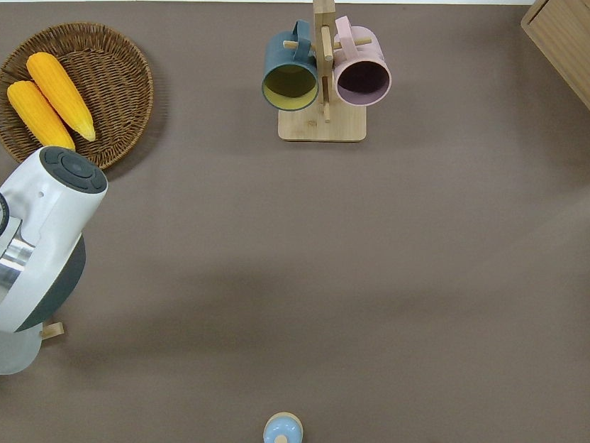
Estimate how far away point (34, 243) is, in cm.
44.1
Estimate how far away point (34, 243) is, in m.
0.441
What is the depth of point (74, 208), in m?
0.473
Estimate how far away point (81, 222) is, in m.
0.488
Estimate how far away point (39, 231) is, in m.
0.446
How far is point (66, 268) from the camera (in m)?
0.459
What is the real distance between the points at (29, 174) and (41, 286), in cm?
10.9
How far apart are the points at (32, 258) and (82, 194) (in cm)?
7.4
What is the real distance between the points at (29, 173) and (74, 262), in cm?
9.4
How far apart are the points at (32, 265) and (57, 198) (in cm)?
6.5
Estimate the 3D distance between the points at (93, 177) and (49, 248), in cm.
8.5
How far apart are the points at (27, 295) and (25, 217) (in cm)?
7.2
